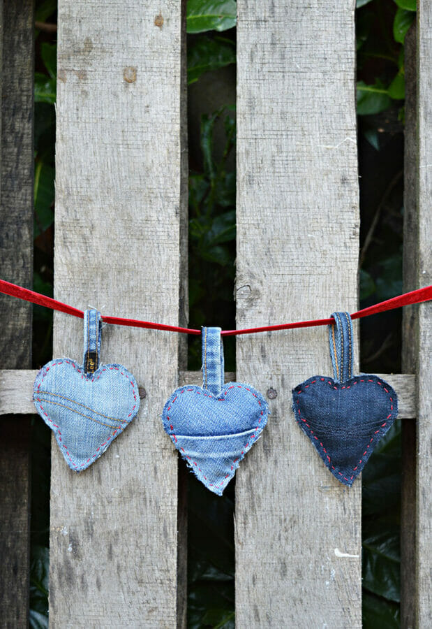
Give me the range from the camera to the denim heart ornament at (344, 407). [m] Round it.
0.63 meters
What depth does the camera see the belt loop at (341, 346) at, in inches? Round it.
25 inches
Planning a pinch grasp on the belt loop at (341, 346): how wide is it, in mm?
17 millimeters
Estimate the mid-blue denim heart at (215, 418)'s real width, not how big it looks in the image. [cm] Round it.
8 centimeters
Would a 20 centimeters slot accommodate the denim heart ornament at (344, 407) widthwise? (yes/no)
yes
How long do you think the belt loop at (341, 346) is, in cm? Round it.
5 centimeters
